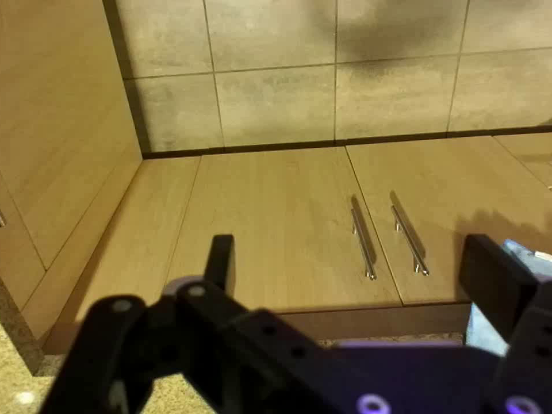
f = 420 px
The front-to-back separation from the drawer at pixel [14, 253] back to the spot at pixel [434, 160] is 50.4 cm.
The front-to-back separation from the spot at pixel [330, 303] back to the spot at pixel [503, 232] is 13.6 cm.
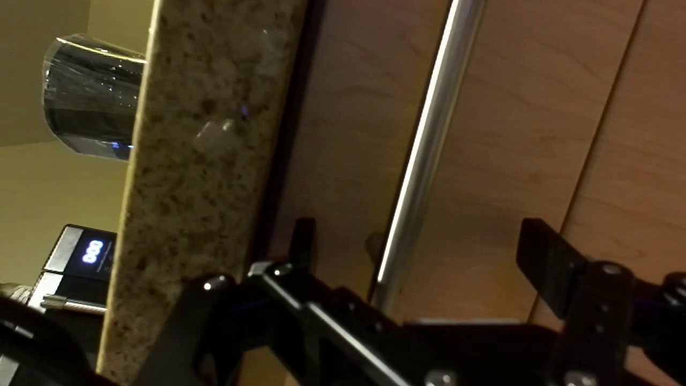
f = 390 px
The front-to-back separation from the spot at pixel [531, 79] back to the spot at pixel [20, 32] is 294.8 cm.
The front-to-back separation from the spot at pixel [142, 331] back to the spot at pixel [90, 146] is 40.5 cm.
